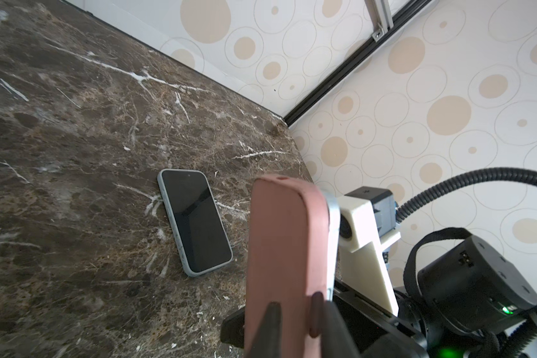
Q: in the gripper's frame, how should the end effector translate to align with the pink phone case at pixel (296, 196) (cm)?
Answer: Adjust 0 cm to the left and 5 cm up.
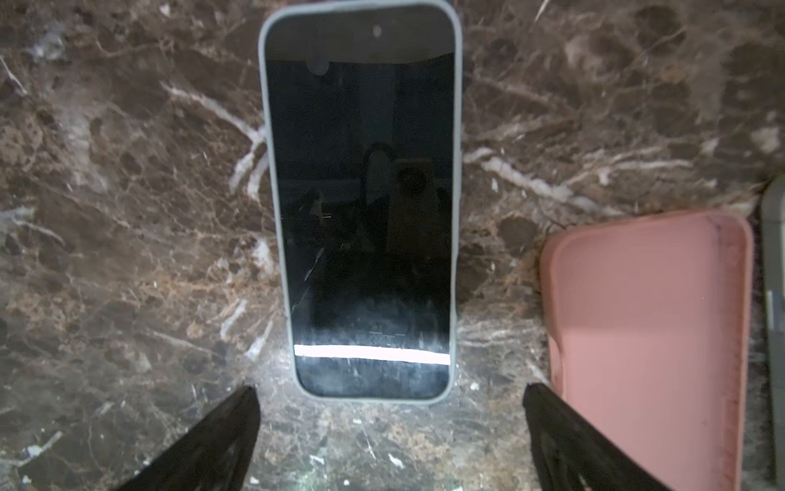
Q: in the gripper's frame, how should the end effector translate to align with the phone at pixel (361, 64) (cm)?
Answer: Adjust 1 cm to the left and 10 cm up.
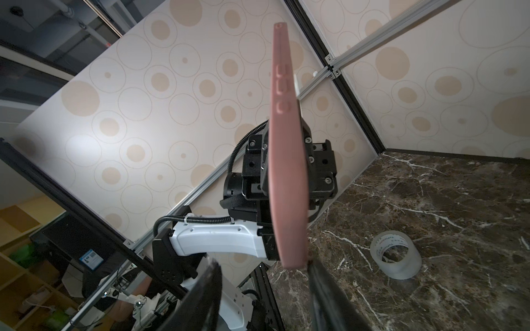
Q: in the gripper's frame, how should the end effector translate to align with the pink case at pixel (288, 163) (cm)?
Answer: Adjust 1 cm to the right and 6 cm up.
